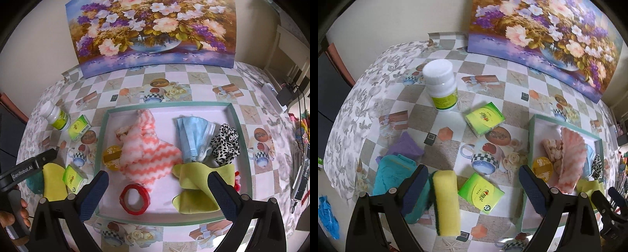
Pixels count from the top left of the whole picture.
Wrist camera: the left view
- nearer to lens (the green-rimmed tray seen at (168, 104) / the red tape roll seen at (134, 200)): The red tape roll.
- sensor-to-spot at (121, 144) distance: 8.9 in.
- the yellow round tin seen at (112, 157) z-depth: 8.6 in.
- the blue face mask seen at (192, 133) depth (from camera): 8.1 in.
